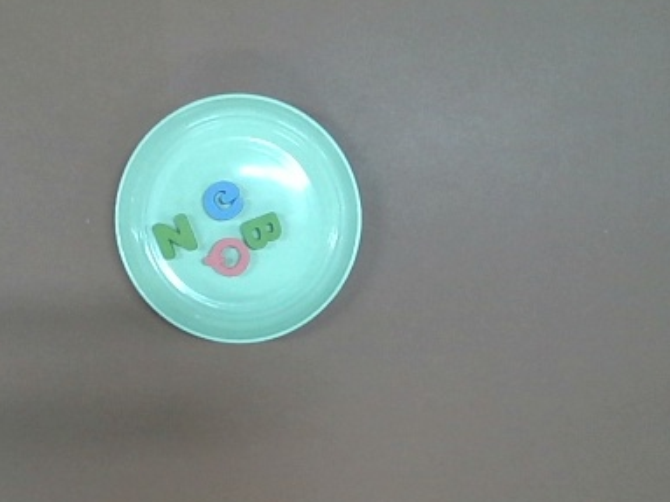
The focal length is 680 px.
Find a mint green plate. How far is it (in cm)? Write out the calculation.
Pixel: (237, 216)
Edge pixels: (238, 95), (238, 341)
Apparent span = 341 − 95 = 246 px
True span ≈ 19.7 cm
Distance from the camera = focal length × true span / apparent span = 680 × 19.7 / 246 = 54.5 cm
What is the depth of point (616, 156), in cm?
54.5
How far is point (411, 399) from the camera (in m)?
0.59
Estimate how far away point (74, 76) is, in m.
0.55
